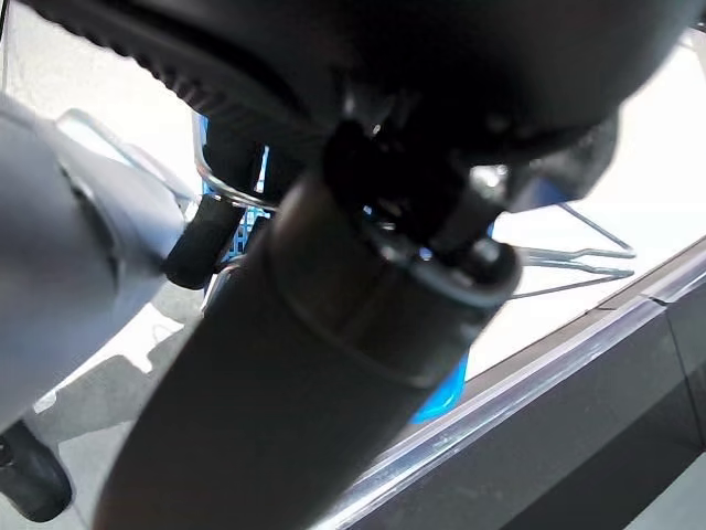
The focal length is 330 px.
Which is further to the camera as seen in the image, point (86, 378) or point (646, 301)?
point (646, 301)

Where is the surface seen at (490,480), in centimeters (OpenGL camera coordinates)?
(19.0, -27.8, -47.3)

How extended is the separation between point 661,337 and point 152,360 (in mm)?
836

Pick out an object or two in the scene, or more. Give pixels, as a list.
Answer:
- basket (440,393)

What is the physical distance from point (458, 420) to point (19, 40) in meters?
0.884

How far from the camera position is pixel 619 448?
0.545 meters

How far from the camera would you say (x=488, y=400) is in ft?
1.749

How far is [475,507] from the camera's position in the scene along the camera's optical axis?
1.530 ft

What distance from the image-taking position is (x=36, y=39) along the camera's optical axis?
48.3cm

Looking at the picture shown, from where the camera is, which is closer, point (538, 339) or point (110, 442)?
point (110, 442)

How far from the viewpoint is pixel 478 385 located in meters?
0.579

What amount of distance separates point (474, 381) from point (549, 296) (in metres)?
0.241

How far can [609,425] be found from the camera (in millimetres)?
541

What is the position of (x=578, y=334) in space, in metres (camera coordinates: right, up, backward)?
(0.416, -0.094, -0.624)

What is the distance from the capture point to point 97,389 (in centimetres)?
45.8

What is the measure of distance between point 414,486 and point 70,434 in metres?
0.468

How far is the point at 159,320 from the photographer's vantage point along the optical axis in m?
0.484
